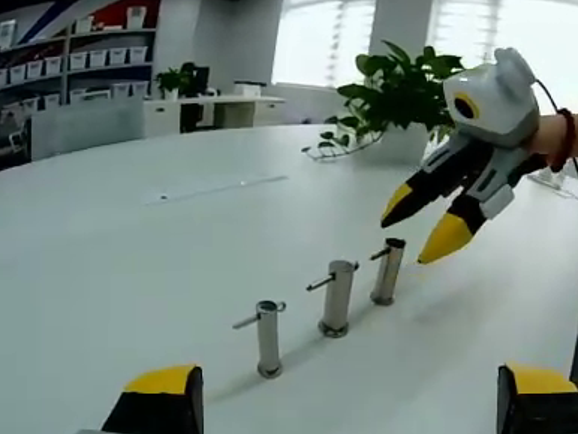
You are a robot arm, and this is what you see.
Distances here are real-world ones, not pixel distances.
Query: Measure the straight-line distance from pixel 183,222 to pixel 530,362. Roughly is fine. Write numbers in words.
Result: Forty-five centimetres
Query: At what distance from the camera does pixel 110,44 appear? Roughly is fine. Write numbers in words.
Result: Three hundred eighty-eight centimetres
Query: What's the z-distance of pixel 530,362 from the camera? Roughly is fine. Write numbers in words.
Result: Twenty centimetres
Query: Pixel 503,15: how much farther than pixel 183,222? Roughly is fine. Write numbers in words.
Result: One hundred twenty-five centimetres
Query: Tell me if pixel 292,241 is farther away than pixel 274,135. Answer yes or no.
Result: No
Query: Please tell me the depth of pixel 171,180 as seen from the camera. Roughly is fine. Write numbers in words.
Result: Sixty centimetres
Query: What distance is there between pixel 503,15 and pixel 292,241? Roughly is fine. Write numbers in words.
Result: Two hundred sixty-three centimetres
